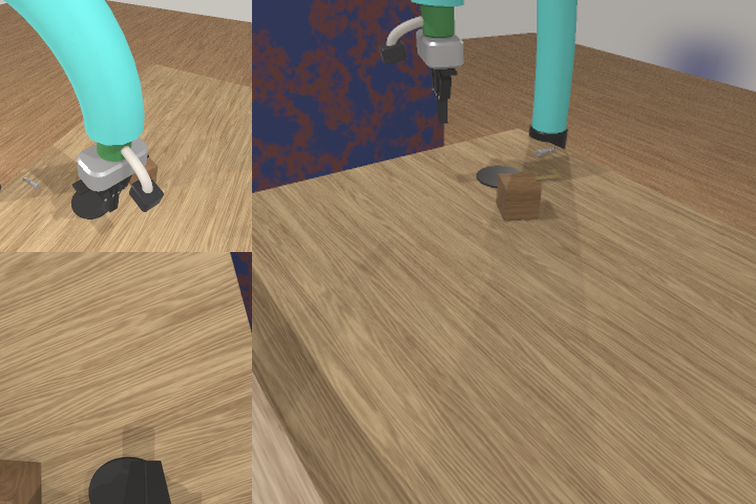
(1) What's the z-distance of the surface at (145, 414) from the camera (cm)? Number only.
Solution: 22.2
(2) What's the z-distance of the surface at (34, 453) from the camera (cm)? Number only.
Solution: 23.9
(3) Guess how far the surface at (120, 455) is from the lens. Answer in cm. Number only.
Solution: 23.4
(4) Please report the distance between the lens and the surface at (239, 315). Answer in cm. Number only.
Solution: 19.6
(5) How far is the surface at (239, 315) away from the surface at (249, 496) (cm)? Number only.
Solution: 21.3
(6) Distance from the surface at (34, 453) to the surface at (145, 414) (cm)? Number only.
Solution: 13.3
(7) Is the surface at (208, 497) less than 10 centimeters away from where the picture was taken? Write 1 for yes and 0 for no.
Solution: 0
